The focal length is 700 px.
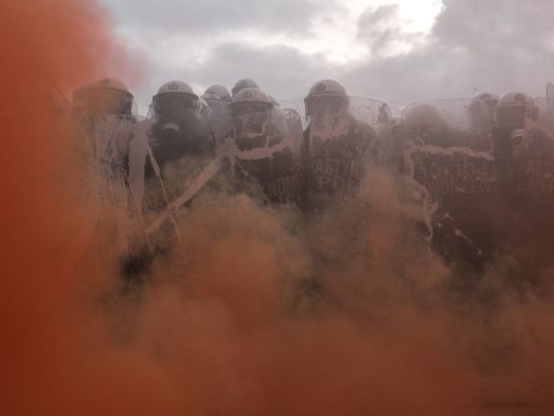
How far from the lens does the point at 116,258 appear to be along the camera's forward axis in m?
11.7

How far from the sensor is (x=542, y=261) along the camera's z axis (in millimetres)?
12086

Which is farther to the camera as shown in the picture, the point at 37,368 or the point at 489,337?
the point at 489,337

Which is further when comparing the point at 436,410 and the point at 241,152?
the point at 241,152

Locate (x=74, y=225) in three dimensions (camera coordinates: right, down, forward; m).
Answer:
(-2.76, 0.24, 9.59)

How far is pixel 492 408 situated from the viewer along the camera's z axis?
31.1 feet

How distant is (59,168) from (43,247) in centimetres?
156

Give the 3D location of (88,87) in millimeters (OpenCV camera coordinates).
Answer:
(-3130, -2011, 11704)

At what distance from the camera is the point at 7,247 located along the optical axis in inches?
302

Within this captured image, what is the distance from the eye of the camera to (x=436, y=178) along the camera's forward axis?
12.7 metres

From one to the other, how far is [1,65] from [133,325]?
13.7 ft

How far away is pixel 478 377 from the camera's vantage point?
35.3 ft

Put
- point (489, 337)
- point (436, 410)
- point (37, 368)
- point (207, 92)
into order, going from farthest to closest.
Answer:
point (207, 92), point (489, 337), point (436, 410), point (37, 368)

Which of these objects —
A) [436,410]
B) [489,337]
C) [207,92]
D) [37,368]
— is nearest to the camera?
[37,368]

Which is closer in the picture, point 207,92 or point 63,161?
point 63,161

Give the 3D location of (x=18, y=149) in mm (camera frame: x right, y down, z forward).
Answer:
(-2924, -660, 7988)

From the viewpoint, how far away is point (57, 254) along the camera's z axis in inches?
332

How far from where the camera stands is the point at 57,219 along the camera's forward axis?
8.61m

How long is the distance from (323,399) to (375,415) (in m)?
0.70

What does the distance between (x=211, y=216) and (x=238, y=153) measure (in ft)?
4.38

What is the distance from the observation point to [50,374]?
25.0 ft

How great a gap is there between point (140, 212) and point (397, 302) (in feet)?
15.5

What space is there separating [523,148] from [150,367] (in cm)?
778
